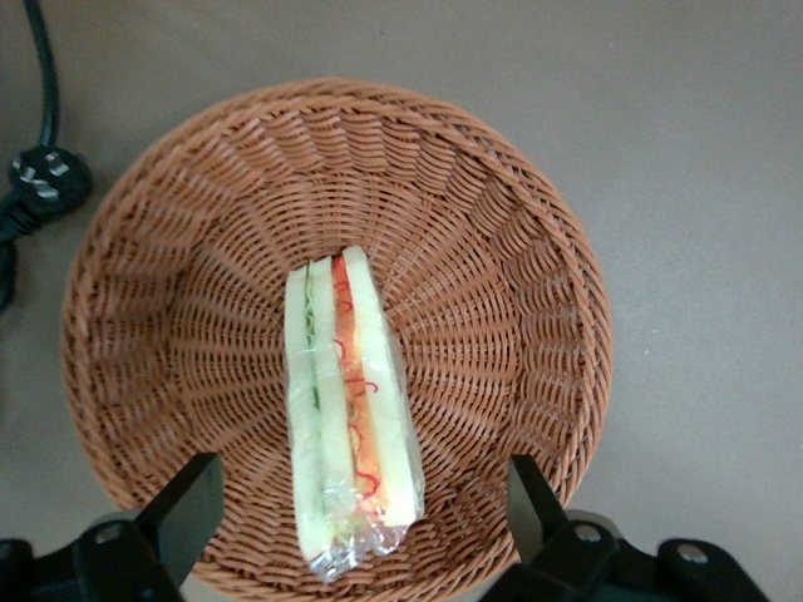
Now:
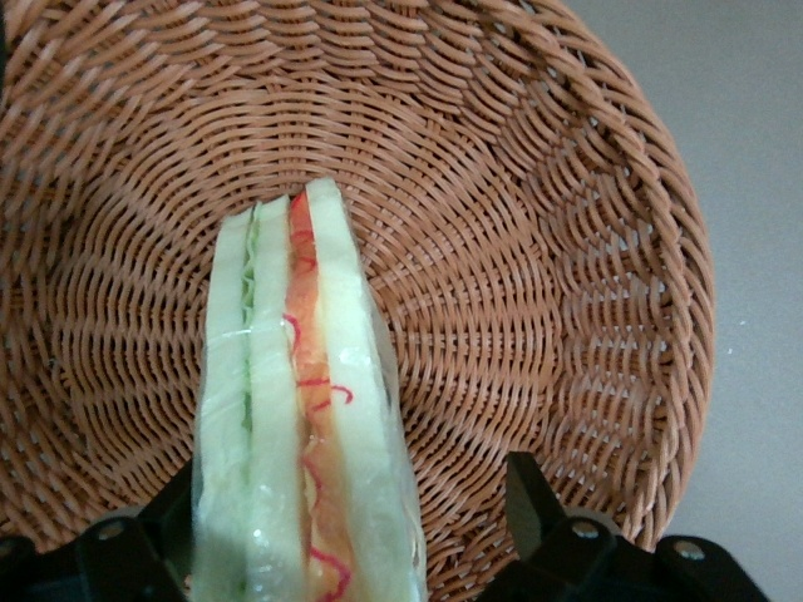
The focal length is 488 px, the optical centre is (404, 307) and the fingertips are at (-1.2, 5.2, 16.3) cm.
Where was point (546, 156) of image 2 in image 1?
[502, 224]
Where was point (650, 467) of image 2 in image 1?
[573, 431]
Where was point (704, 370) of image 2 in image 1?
[605, 367]
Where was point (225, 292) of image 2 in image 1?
[294, 324]
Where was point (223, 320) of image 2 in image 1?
[296, 342]
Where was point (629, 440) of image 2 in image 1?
[562, 415]
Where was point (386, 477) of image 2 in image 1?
[398, 433]
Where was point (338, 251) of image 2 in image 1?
[366, 297]
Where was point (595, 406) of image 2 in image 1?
[542, 393]
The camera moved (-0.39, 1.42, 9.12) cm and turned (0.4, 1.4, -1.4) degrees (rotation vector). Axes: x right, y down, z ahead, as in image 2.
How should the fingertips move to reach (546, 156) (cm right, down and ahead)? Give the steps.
Same point in image 1: (502, 224)
Lens distortion: small
With the camera's turn undone = (502, 224) rotated by (-0.4, -1.4, 1.4) degrees = (491, 230)
Shift in y = 230 - 156 = 74 px
Pixels from centre = 230 - 307 = -77 px
Depth = (focal length * move down - pixels from centre * move ahead) / shift = (488 * 1.42 - (-77) * 9.12) / 74 = (692.96 - (-702.24)) / 74 = 1395.2 / 74 = 18.9 cm
Right of the camera = (x - centre x) * depth / focal length = (546 - 404) * 18.9 / 488 = 5.5 cm
Down from the camera = (y - centre y) * depth / focal length = (156 - 307) * 18.9 / 488 = -5.8 cm
Offset = (right, down, depth) - fingertips = (5.5, -5.8, 18.9) - (-1.2, 5.2, 16.3) = (6.7, -11.0, 2.6) cm
Between the fingers? no
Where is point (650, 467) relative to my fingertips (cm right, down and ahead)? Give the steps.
Same point in image 1: (573, 431)
Lens distortion: small
With the camera's turn undone = (573, 431) rotated by (-0.4, -1.4, 1.4) degrees = (557, 438)
Shift in x = 557 - 650 = -93 px
Pixels from centre = 557 - 404 = 153 px
Depth = (focal length * move right - pixels from centre * move ahead) / shift = (488 * (-0.39) - 153 * 9.12) / (-93) = (-190.32 - 1395.36) / (-93) = -1585.68 / (-93) = 17.1 cm
Right of the camera = (x - centre x) * depth / focal length = (650 - 404) * 17.1 / 488 = 8.6 cm
Down from the camera = (y - centre y) * depth / focal length = (467 - 307) * 17.1 / 488 = 5.6 cm
Offset = (right, down, depth) - fingertips = (8.6, 5.6, 17.1) - (-1.2, 5.2, 16.3) = (9.8, 0.4, 0.8) cm
Between the fingers? no
